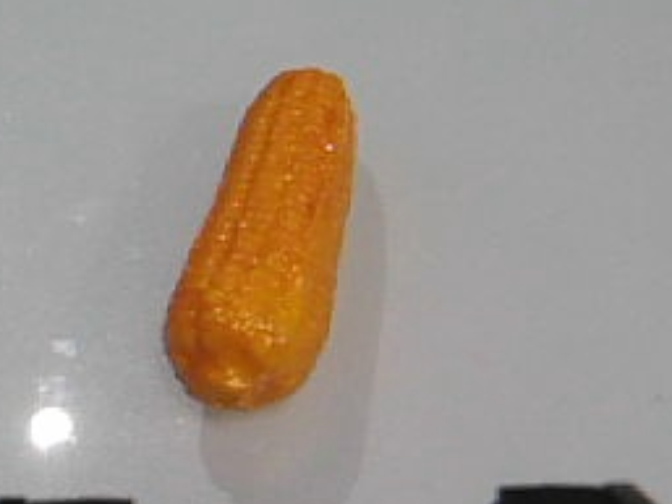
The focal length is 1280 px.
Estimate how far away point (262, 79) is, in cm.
48.0
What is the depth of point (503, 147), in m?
0.454
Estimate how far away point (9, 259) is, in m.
0.429
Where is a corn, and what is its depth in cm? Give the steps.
Position in the image: (252, 306)
Edges: (207, 214), (336, 265)
Apparent size = sqrt((336 - 207)**2 + (265 - 214)**2) = 139 px
Actual size ~ 4.2 cm
Depth = focal length * actual size / apparent size = 1280 * 4.2 / 139 = 38.7 cm
